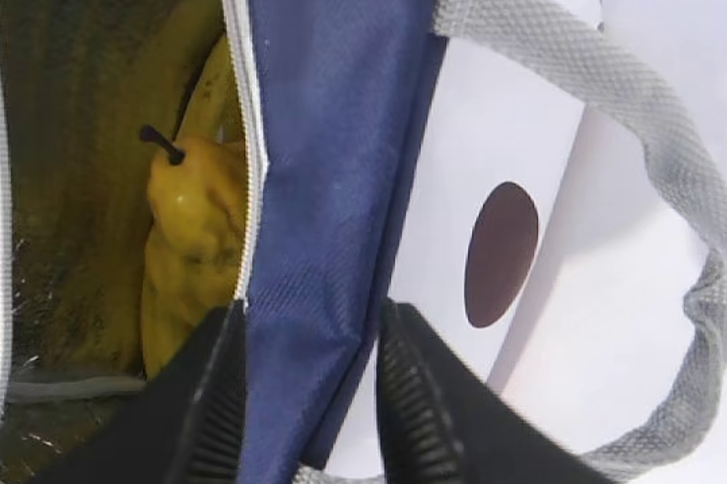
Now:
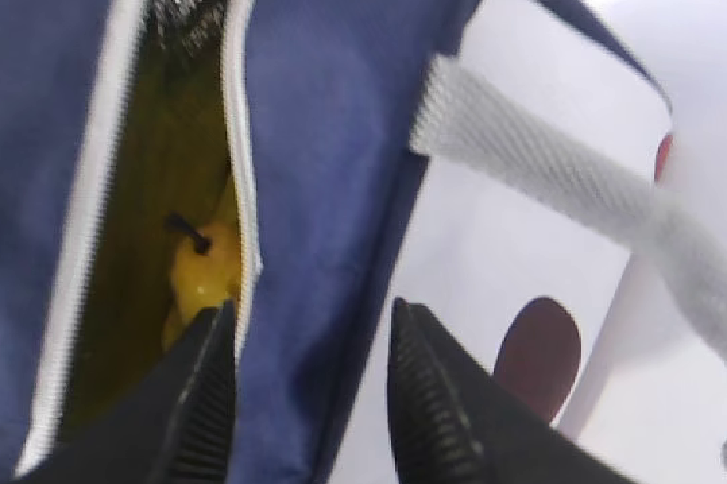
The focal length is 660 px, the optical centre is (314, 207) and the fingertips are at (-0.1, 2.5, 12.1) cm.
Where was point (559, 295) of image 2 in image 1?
[520, 179]
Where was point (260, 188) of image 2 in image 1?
[265, 85]
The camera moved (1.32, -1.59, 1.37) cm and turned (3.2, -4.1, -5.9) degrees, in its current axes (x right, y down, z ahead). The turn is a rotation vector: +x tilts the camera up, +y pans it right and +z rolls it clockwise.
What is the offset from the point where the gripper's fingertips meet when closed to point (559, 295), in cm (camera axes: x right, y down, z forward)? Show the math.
Match in image 1: (520, 179)
Lens distortion: small
Corrected for the turn = (520, 179) rotated by (-3.2, 4.1, 5.9) degrees = (573, 240)
Shift in y = 240 - 295 = -55 px
Pixels from centre = 240 - 207 = 33 px
Depth = (focal length · move down - pixels from centre · move ahead) / shift = (660 · (-1.59) - 33 · 1.37) / (-55) = (-1049.4 - 45.21) / (-55) = -1094.61 / (-55) = 19.9 cm
Right of the camera = (x - centre x) · depth / focal length = (559 - 314) · 19.9 / 660 = 7.4 cm
Down from the camera = (y - centre y) · depth / focal length = (295 - 207) · 19.9 / 660 = 2.7 cm
From the fingertips = (right, down, depth) - fingertips = (7.4, 2.7, 19.9) - (-0.1, 2.5, 12.1) = (7.5, 0.2, 7.8) cm
Between the fingers? no
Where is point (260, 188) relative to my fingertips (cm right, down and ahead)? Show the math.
Match in image 1: (265, 85)
Lens distortion: small
Corrected for the turn = (265, 85) rotated by (-3.2, 4.1, 5.9) degrees = (323, 121)
Shift in y = 121 - 188 = -67 px
Pixels from centre = 121 - 207 = -86 px
Depth = (focal length · move down - pixels from centre · move ahead) / shift = (660 · (-1.59) - (-86) · 1.37) / (-67) = (-1049.4 - (-117.82)) / (-67) = -931.58 / (-67) = 13.9 cm
Right of the camera = (x - centre x) · depth / focal length = (260 - 314) · 13.9 / 660 = -1.1 cm
Down from the camera = (y - centre y) · depth / focal length = (188 - 207) · 13.9 / 660 = -0.4 cm
From the fingertips = (right, down, depth) - fingertips = (-1.1, -0.4, 13.9) - (-0.1, 2.5, 12.1) = (-1.0, -2.9, 1.8) cm
Between the fingers? no
